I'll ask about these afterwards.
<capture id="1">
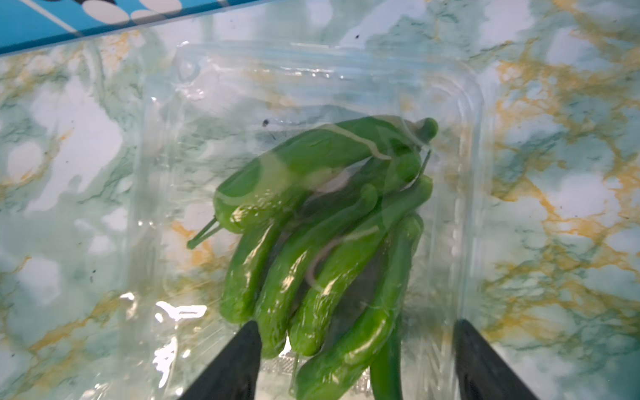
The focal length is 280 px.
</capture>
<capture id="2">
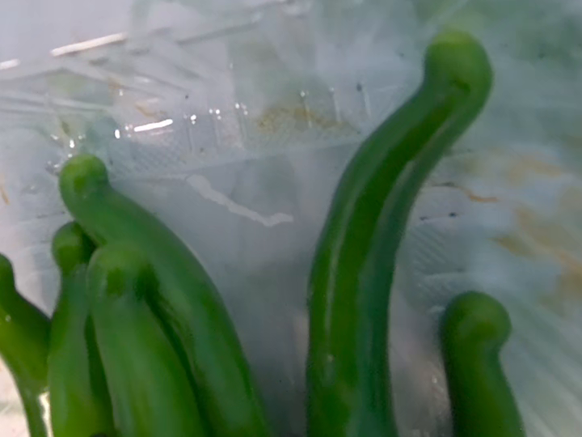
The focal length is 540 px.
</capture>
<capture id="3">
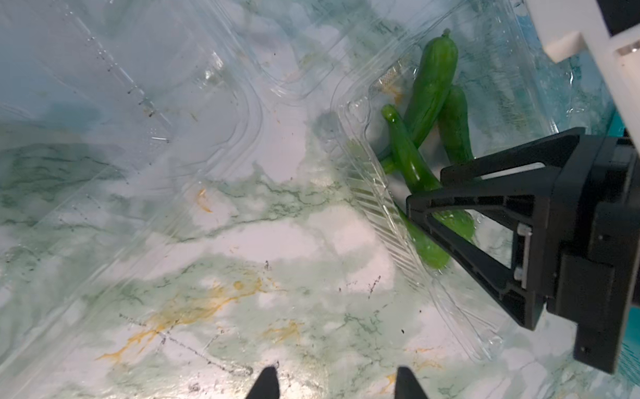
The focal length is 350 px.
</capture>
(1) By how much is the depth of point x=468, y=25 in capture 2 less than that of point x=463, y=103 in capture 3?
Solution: 11.2 centimetres
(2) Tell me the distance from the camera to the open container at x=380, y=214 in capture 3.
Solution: 22.4 centimetres
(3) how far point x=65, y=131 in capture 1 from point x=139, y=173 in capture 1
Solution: 6.1 centimetres
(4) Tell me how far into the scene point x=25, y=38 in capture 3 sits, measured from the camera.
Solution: 13.8 centimetres
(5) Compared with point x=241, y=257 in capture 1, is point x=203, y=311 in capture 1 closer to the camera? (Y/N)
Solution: N
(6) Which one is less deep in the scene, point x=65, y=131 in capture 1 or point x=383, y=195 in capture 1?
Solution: point x=383, y=195 in capture 1
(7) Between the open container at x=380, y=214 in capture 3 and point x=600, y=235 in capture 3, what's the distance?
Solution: 12.1 centimetres
